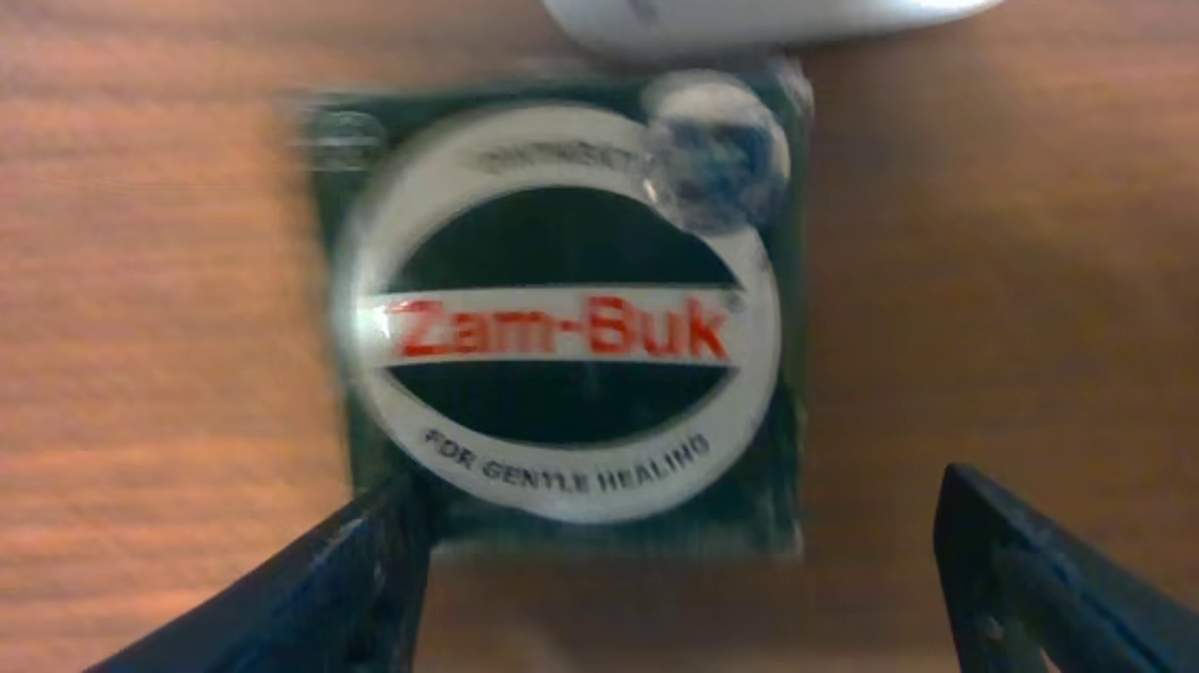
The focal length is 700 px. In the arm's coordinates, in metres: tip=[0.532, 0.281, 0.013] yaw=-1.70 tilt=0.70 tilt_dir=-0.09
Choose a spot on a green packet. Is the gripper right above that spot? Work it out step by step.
Green packet: at (561, 214)
Spot straight below the gripper: (674, 539)
Offset right in the picture ≈ -0.013 m
Offset up in the picture ≈ 0.041 m
Picture right, in the arm's axes = (cos(yaw), sin(yaw)) = (cos(-1.70), sin(-1.70)) = (-0.129, -0.992)
Picture up, in the arm's axes = (-sin(yaw), cos(yaw)) = (0.992, -0.129)
Move = offset right × picture right + offset up × picture up = -0.013 × (-0.129, -0.992) + 0.041 × (0.992, -0.129) = (0.042, 0.008) m
New position = tip + move = (0.532, 0.281) + (0.042, 0.008) = (0.574, 0.289) m
Length of the move = √(0.042² + 0.008²) = 0.043 m
Lined up (within 0.02 m)? 0.043 ≥ 0.02, so no
